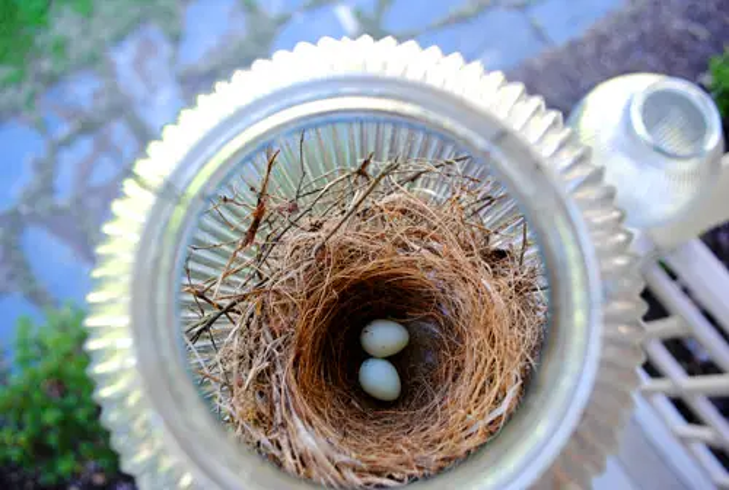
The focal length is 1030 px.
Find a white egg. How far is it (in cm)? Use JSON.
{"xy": [384, 337], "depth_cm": 41.3}
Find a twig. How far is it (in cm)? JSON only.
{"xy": [359, 201], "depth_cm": 36.5}
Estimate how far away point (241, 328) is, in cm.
36.3
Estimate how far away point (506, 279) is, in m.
0.36
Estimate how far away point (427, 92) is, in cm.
32.8
